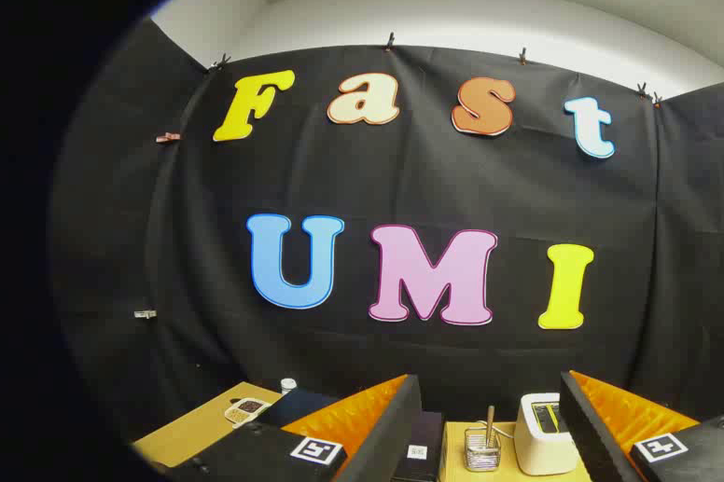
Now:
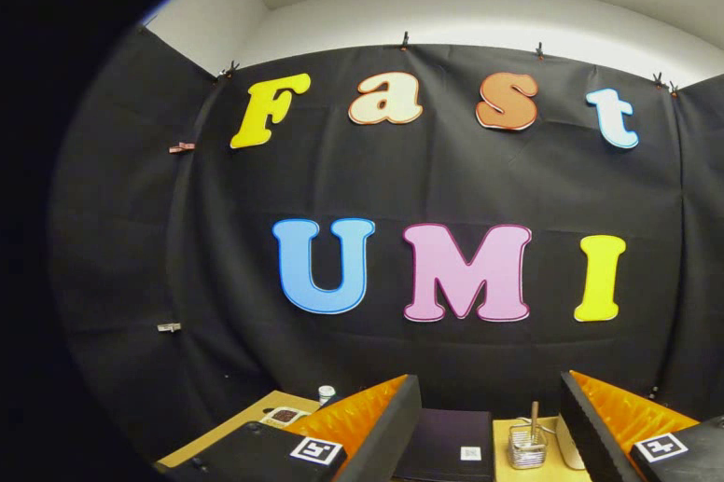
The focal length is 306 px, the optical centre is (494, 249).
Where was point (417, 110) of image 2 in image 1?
[394, 111]
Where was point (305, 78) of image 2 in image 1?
[290, 75]
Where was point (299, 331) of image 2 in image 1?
[267, 324]
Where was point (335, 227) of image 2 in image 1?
[306, 224]
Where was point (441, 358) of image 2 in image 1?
[403, 358]
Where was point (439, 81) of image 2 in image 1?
[419, 83]
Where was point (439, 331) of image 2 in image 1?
[402, 331]
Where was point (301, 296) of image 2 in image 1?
[271, 290]
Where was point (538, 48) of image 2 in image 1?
[522, 54]
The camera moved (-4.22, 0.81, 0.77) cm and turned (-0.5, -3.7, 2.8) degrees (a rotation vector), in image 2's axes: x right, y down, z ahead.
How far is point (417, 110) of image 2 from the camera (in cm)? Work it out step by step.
Match in image 1: (394, 111)
Lens distortion: too large to triangulate
Estimated depth ≈ 81.7 cm
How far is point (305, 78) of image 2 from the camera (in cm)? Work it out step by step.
Match in image 1: (290, 75)
Lens distortion: too large to triangulate
Estimated depth ≈ 73.9 cm
